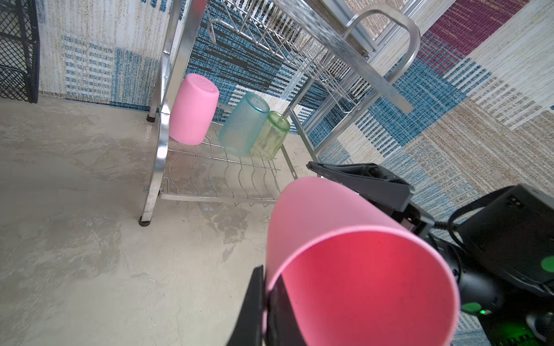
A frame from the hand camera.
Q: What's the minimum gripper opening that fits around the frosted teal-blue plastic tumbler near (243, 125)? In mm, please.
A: 70
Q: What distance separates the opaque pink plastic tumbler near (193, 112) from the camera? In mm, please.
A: 331
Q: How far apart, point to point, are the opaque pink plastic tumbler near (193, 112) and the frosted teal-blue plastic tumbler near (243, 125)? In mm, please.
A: 97
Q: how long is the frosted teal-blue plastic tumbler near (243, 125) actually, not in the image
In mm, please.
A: 127
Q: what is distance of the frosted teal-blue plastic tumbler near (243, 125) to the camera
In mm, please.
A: 387
